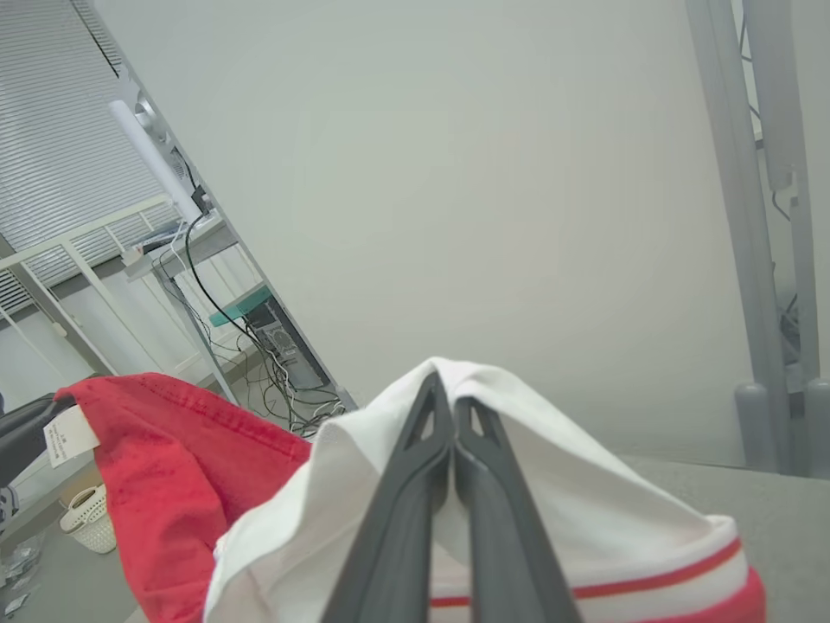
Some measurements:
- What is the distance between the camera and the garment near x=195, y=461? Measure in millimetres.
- 254 mm.
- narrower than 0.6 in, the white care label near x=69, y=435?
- No.
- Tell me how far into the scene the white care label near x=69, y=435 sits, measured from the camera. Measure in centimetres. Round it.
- 23 cm.
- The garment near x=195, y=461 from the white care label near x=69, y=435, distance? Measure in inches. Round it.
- 3 in.
